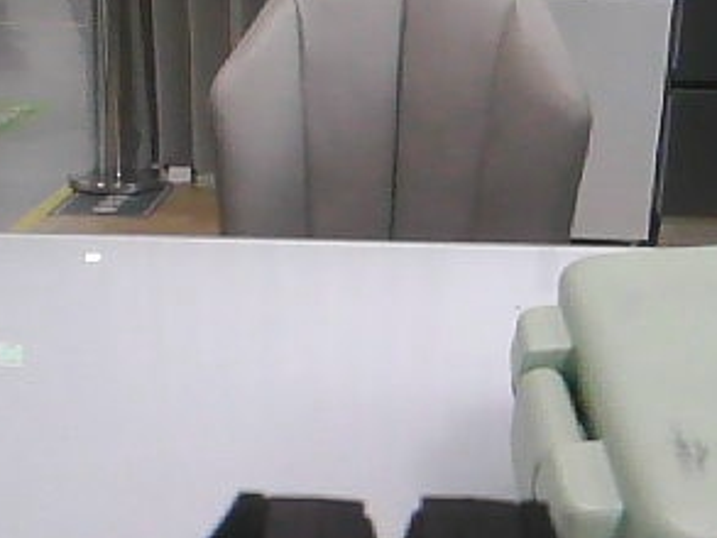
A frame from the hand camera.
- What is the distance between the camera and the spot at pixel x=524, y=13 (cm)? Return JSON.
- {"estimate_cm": 159.4}
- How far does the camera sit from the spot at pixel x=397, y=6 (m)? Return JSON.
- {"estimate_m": 1.639}
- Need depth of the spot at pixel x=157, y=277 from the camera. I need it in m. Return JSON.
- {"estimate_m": 0.854}
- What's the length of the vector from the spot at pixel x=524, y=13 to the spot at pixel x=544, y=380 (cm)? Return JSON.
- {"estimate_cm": 118.2}
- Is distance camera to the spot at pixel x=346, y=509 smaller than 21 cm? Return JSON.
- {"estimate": true}
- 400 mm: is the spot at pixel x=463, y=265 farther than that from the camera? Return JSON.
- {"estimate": true}
